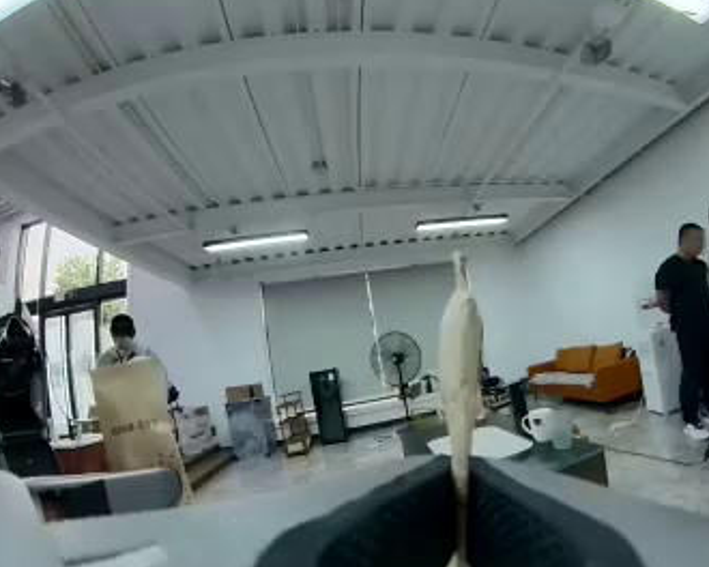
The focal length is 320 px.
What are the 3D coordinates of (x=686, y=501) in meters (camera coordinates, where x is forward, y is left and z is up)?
(0.907, -1.650, -1.204)

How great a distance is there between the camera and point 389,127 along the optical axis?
2.64 meters

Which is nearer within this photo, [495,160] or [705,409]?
[705,409]

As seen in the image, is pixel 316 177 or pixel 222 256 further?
pixel 222 256

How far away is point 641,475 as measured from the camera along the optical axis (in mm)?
1346

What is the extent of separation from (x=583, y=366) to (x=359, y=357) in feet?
11.41

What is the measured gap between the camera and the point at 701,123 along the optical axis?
1.71m

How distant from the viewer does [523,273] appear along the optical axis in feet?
17.52

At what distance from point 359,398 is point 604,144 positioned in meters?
5.02

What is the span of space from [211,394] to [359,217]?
3.68 meters

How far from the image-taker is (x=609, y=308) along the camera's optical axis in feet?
10.81

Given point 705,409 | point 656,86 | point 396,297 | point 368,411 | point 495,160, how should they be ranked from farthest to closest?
point 396,297, point 368,411, point 495,160, point 656,86, point 705,409

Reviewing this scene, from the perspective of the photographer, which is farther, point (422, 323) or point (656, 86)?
point (422, 323)

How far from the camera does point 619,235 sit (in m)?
3.02

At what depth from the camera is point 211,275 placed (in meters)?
5.64

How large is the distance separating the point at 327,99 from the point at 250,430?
14.093ft

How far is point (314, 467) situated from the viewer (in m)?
3.60

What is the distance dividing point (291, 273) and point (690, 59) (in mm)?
5840

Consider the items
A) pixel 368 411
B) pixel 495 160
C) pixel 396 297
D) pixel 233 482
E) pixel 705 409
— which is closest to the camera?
pixel 705 409

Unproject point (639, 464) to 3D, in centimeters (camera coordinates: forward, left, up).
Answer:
(147.3, -187.2, -130.2)

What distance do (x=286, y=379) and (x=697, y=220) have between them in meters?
5.92

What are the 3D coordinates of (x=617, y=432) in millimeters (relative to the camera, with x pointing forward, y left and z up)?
(2102, -2277, -1390)

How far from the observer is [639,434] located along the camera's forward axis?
188.0cm
